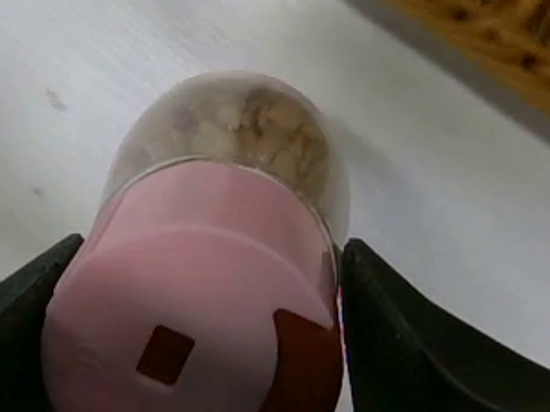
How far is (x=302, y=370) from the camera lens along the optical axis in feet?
0.36

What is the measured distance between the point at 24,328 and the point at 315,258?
1.78 inches

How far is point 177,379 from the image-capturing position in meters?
0.11

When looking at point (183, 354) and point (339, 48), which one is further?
point (339, 48)

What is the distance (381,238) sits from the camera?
11.89 inches

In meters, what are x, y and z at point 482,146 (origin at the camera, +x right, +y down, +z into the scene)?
(0.082, -0.024, 0.290)

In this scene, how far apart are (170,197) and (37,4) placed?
20.6 centimetres

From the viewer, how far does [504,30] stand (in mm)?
221

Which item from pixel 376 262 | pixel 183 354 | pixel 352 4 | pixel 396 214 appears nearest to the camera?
pixel 183 354

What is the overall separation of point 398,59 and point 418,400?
0.22 meters

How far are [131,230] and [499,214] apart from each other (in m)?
0.22

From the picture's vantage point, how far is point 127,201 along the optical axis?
0.387 feet

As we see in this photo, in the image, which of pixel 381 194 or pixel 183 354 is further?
pixel 381 194

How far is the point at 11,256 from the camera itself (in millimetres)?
314

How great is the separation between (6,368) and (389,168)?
217 millimetres

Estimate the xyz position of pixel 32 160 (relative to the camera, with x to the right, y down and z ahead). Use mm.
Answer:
(-103, -19, 302)

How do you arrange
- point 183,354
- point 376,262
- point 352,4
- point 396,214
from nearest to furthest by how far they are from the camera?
point 183,354 < point 376,262 < point 352,4 < point 396,214

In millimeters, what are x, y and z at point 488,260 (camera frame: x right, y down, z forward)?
(87, 22, 302)

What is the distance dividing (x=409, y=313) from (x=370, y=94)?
19.4 cm

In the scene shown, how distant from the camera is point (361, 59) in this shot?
284 millimetres

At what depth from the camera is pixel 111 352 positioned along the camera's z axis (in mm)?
109

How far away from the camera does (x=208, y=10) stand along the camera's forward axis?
28.2cm

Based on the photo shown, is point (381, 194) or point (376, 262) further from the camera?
point (381, 194)
